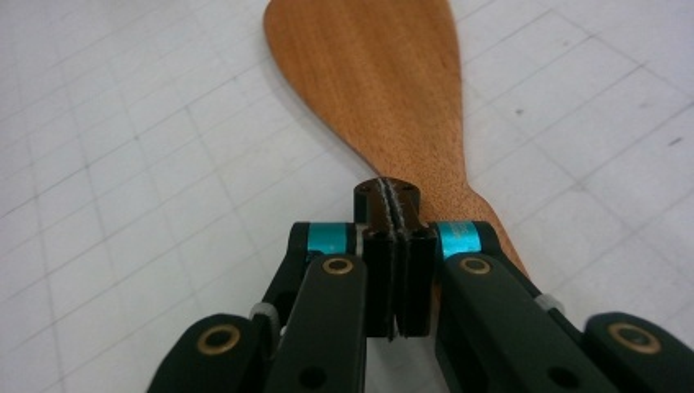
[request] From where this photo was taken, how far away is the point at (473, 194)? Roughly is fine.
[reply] approximately 10 centimetres
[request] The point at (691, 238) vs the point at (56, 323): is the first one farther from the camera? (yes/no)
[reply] no
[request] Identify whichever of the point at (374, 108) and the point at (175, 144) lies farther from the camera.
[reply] the point at (175, 144)
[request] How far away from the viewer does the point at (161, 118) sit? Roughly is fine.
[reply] approximately 15 centimetres
